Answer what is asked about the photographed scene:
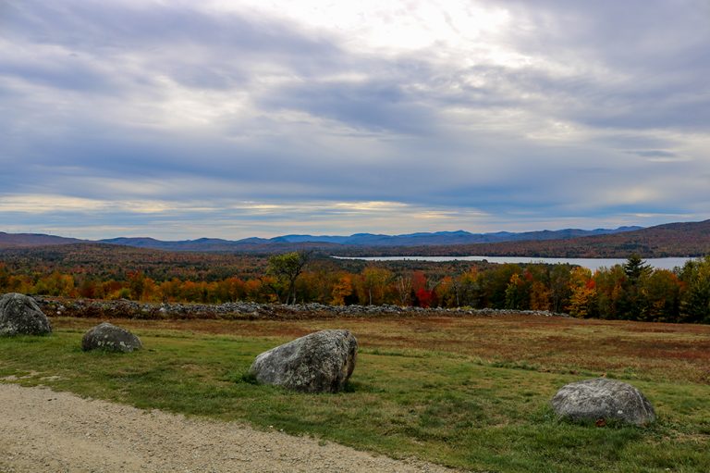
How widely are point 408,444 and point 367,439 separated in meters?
0.90

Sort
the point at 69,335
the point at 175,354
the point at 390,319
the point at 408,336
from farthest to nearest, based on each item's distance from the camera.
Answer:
1. the point at 390,319
2. the point at 408,336
3. the point at 69,335
4. the point at 175,354

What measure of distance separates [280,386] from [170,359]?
600 centimetres

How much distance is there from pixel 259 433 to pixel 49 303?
35395 mm

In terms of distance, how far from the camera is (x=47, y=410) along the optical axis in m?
12.3

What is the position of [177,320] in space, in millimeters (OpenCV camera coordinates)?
(-15098, 7137, 40000)

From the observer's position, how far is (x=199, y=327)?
3706 centimetres

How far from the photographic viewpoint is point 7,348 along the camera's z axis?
2045 centimetres

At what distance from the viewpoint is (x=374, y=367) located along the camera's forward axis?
68.0ft

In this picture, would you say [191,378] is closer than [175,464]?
No

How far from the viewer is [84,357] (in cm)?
1833

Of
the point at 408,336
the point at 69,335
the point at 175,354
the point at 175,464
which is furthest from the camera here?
the point at 408,336

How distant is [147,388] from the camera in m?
14.3

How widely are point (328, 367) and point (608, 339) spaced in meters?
31.8

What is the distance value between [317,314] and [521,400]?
123 feet

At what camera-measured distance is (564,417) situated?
457 inches

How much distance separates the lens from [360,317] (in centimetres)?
5253

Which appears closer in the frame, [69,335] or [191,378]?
[191,378]

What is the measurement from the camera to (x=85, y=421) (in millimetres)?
11406

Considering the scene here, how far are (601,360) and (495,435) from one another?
64.8 ft

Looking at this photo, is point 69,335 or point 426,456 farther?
point 69,335

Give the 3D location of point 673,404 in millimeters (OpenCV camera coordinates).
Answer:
(10042, 5276, 14867)

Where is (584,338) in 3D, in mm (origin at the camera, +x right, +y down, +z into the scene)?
(18881, 8358, 38750)
